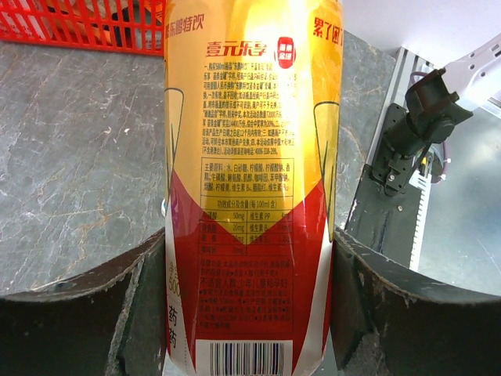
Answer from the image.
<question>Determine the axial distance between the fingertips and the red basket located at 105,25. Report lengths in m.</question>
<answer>0.390 m</answer>
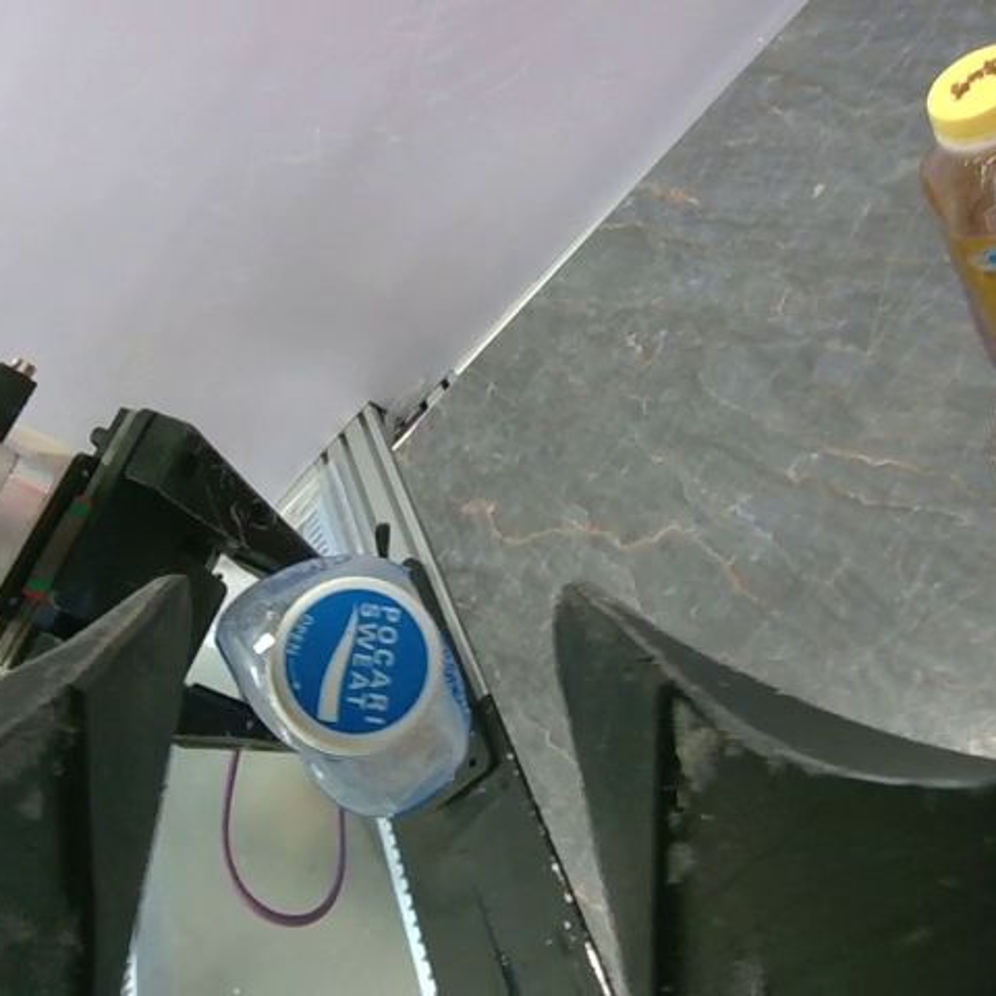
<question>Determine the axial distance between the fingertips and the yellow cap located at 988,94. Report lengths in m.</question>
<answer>0.190 m</answer>
